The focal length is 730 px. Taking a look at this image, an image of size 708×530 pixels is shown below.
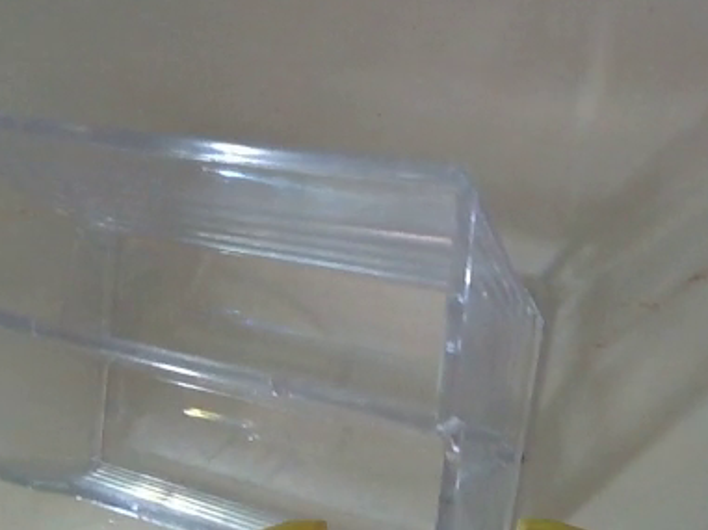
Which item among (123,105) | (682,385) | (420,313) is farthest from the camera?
(123,105)

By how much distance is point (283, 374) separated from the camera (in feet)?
0.543

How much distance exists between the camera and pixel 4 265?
0.196 meters

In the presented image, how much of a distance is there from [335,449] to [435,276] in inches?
1.78

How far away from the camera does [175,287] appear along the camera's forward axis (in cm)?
17.6

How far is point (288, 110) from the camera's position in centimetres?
16.2

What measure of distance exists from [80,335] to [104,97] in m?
0.059

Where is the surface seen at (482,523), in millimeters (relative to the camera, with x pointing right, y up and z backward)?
(26, -52, -144)

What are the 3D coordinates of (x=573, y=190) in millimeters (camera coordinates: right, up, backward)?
(42, 14, -139)

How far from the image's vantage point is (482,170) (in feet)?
0.477

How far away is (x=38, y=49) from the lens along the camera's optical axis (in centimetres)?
18.8

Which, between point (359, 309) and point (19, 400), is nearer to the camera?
point (359, 309)

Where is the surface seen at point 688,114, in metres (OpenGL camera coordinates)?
(0.061, 0.028, -0.130)

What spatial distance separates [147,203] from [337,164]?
0.165 feet

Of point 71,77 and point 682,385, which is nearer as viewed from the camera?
point 682,385

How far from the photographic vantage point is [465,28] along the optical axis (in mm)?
146

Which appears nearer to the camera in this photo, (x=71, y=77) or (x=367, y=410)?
(x=367, y=410)

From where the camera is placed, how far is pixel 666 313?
13.3cm

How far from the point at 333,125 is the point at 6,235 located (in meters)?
0.096

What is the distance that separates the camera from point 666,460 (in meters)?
0.134

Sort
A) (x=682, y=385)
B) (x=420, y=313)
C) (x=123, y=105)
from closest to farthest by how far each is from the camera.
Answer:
(x=682, y=385) → (x=420, y=313) → (x=123, y=105)

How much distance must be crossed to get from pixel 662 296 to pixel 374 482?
72 millimetres

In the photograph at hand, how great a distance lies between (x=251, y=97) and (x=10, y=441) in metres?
0.114
